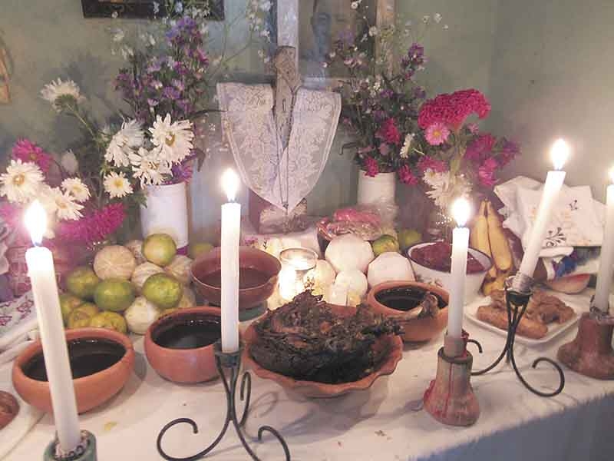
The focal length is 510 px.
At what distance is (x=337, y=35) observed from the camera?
124cm

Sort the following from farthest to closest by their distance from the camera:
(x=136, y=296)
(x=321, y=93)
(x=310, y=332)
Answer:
(x=321, y=93) → (x=136, y=296) → (x=310, y=332)

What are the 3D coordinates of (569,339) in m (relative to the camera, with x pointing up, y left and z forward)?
(-0.21, -0.49, 0.95)

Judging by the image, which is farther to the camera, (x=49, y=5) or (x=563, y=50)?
(x=563, y=50)

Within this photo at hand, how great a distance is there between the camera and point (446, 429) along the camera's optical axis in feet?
2.34

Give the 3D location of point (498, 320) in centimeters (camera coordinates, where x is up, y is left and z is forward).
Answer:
(-17, -36, 96)

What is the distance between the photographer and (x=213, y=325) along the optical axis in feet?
2.74

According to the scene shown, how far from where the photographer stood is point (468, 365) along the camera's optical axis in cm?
70

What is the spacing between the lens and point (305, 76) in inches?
49.1

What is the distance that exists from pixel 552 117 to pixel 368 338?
883 mm

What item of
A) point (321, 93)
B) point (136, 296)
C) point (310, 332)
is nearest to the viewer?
point (310, 332)

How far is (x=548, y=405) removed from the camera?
77 cm

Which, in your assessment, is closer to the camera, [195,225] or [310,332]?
[310,332]

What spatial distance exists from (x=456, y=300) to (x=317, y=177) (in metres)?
0.58

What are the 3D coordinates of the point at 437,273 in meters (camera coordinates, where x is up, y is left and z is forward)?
(-0.09, -0.26, 1.03)

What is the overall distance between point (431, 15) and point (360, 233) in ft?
2.13

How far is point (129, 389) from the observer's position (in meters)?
0.79

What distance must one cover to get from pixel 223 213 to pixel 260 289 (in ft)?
1.22

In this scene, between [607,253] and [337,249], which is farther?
[337,249]

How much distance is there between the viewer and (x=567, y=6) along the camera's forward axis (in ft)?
3.93

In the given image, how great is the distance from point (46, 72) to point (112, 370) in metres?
0.68

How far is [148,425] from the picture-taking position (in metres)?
0.72

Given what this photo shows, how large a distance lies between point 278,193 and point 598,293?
0.67m
